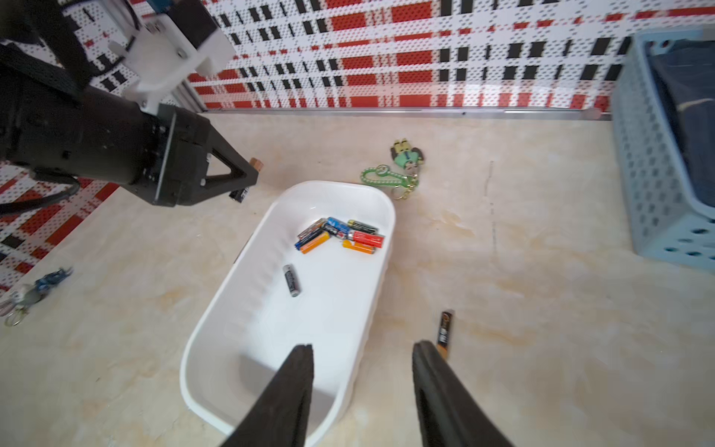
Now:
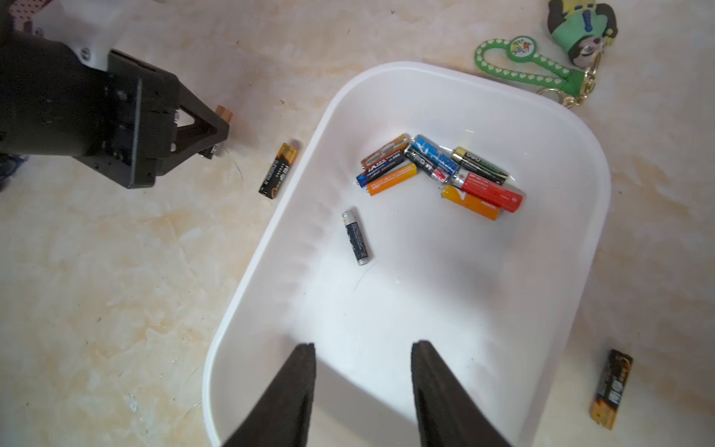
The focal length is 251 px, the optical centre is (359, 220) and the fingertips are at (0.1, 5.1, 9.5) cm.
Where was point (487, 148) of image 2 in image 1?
[364, 217]
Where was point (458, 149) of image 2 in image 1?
[350, 220]
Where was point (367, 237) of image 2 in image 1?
[299, 279]
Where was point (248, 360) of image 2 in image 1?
[215, 371]
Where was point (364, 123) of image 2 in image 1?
[297, 214]
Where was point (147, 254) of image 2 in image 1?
[149, 322]
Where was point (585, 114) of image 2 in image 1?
[417, 194]
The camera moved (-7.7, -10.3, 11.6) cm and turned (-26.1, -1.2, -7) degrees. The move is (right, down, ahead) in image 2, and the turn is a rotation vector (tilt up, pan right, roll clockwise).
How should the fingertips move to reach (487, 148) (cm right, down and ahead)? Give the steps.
Same point in image 1: (364, 217)
Lens distortion: small
With the camera's turn undone = (364, 217) rotated by (26.1, 1.2, 7) degrees = (378, 95)
Disparity in x = 378 - 487 = -109 px
Pixels from centre = 378 - 359 = 19 px
Depth = (focal length * move right - pixels from centre * move ahead) / disparity = (251 * (-7.7) - 19 * 11.6) / (-109) = (-1932.7 - 220.4) / (-109) = -2153.1 / (-109) = 19.8 cm
Right of the camera ≈ 10.2 cm
Down from the camera ≈ -5.3 cm
Offset = (right, down, depth) - fingertips = (10.2, -5.3, 19.8) - (0.1, 5.1, 9.5) = (10.1, -10.4, 10.3) cm
Would closing now pinch that exact spot? no
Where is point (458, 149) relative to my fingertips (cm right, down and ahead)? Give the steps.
Same point in image 1: (350, 220)
Lens distortion: small
With the camera's turn undone = (350, 220) rotated by (26.1, 1.2, 7) degrees = (362, 96)
Disparity in x = 362 - 458 = -96 px
Pixels from centre = 362 - 359 = 3 px
Depth = (focal length * move right - pixels from centre * move ahead) / disparity = (251 * (-7.7) - 3 * 11.6) / (-96) = (-1932.7 - 34.8) / (-96) = -1967.5 / (-96) = 20.5 cm
Right of the camera ≈ 8.0 cm
Down from the camera ≈ -5.3 cm
Offset = (right, down, depth) - fingertips = (8.0, -5.3, 20.5) - (0.1, 5.1, 9.5) = (7.9, -10.4, 11.0) cm
Would closing now pinch that exact spot? no
